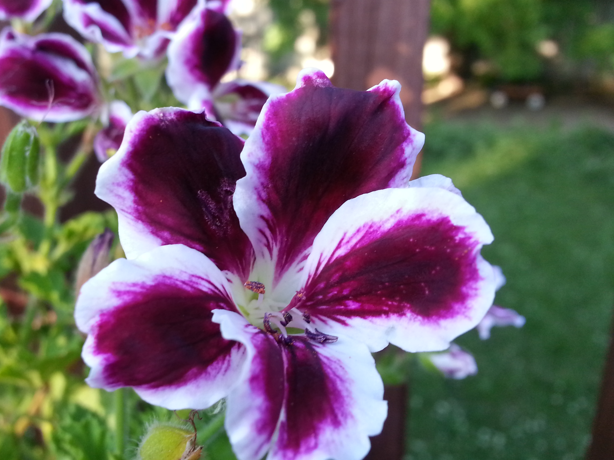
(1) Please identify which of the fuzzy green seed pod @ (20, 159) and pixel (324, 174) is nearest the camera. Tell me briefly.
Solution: Going with pixel (324, 174).
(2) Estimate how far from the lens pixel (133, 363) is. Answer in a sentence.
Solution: I'd estimate 11.9 cm.
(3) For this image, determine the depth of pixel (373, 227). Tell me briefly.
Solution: Around 12.6 cm.
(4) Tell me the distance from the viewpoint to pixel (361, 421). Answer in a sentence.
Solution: Pixel (361, 421) sits about 11.9 cm away.
